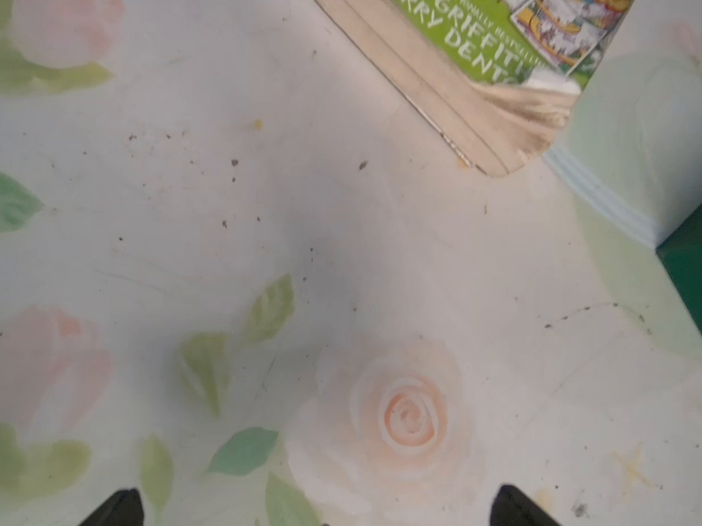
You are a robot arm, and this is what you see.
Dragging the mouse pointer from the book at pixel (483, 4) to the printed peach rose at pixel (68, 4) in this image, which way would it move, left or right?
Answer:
left
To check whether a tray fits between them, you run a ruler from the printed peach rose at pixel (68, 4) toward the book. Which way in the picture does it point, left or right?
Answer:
right
